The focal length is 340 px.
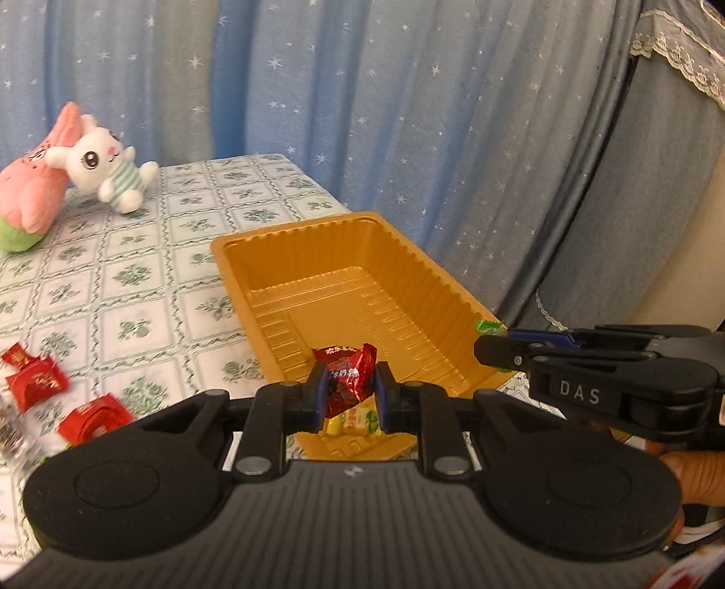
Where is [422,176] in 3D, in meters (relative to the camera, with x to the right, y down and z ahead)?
(0.185, -0.294, 0.864)

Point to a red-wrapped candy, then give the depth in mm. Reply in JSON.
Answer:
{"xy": [349, 378], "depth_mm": 136}

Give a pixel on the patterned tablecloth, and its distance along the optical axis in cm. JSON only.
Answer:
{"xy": [136, 281], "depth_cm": 34.3}

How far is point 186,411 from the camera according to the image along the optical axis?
82mm

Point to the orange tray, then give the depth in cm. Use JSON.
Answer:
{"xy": [317, 254], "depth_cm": 39.8}

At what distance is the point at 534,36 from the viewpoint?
27.01 inches

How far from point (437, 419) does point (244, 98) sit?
31.54 inches

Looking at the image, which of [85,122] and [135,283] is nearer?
[135,283]

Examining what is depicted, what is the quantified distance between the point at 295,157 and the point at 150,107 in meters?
0.388

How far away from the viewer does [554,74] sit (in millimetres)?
757

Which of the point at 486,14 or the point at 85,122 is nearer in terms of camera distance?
the point at 85,122

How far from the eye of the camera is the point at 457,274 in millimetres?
1280

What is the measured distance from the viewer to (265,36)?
1.876 ft

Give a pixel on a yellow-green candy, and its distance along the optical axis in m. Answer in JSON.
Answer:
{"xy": [356, 419], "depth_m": 0.253}

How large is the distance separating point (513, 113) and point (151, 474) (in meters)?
1.138

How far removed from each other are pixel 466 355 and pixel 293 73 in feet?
2.228

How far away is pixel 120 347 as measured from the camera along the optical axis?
27.5 cm

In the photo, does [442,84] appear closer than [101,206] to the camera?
No

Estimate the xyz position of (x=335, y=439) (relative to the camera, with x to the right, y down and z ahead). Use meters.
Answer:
(-0.014, 0.119, 0.244)

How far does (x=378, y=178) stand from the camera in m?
0.890

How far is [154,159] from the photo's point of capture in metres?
0.657
